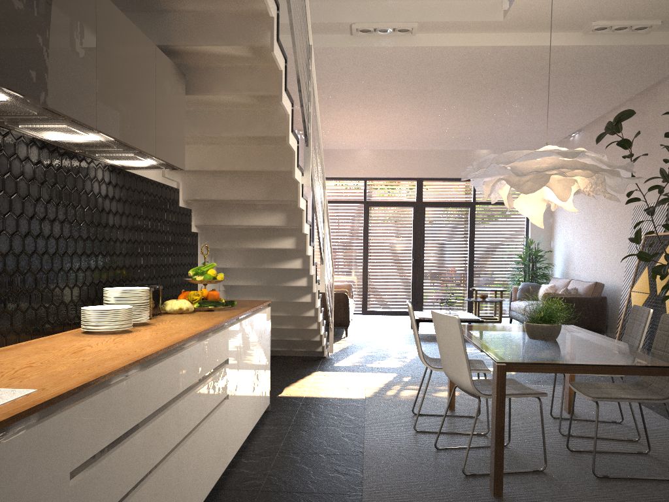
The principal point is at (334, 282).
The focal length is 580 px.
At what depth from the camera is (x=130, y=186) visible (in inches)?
131

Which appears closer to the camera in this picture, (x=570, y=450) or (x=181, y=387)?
(x=181, y=387)

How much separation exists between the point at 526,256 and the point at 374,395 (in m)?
7.16

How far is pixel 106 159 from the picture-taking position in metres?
2.83

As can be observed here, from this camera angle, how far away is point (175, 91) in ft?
9.97

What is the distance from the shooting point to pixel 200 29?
2.98m

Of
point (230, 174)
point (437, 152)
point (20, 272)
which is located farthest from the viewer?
point (437, 152)

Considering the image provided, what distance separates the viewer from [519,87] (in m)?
7.37

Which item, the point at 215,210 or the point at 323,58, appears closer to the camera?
the point at 215,210

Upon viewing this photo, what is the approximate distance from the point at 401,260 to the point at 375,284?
0.75m

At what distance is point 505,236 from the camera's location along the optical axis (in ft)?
39.9

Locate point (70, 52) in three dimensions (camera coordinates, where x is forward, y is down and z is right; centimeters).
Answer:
(198, -79, -90)

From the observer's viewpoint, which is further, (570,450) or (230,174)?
(230,174)

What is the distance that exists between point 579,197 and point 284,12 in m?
6.85

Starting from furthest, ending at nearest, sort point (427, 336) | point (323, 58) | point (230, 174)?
1. point (427, 336)
2. point (323, 58)
3. point (230, 174)

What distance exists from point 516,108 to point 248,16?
20.9 ft

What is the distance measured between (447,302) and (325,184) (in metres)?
4.58

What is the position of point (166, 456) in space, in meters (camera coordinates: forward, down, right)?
(2.33, 0.70, -0.67)

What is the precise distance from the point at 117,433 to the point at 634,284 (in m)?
7.56

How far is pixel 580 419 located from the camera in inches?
176

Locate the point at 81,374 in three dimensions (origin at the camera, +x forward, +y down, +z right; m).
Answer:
(1.72, 0.27, -0.75)

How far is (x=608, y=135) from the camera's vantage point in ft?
30.1

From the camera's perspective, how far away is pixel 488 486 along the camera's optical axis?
3.15 metres
